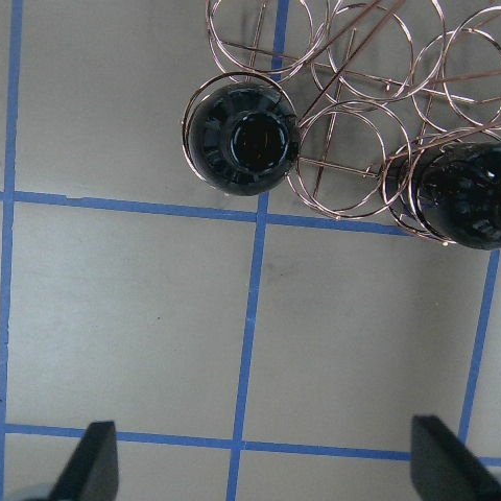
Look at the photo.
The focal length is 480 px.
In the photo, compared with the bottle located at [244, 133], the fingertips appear lower.
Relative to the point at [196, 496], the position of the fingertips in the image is higher.
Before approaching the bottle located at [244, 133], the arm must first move 4 mm to the left and 104 mm up.
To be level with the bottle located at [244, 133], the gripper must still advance 56 mm.
